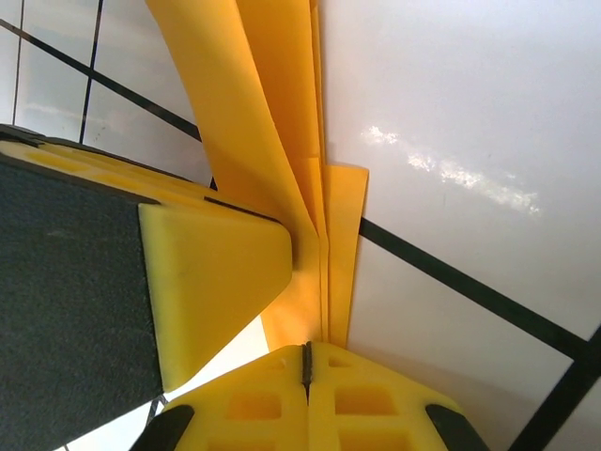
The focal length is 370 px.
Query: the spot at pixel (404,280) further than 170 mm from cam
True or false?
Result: False.
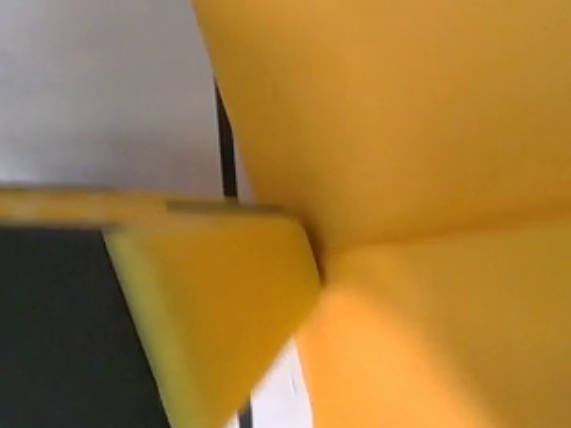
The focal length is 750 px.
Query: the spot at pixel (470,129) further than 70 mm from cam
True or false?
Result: True.
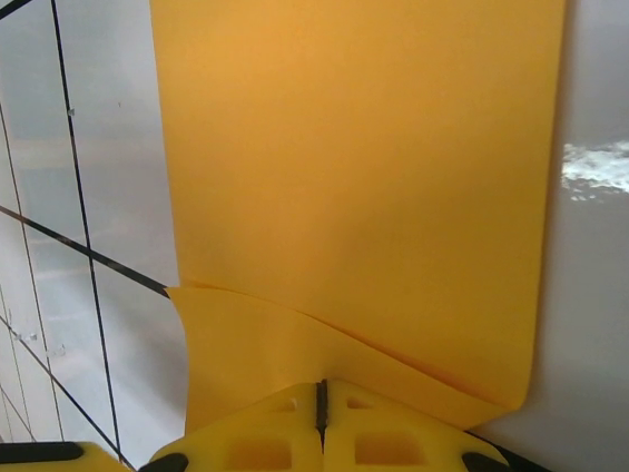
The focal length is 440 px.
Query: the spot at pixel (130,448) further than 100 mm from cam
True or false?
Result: True.
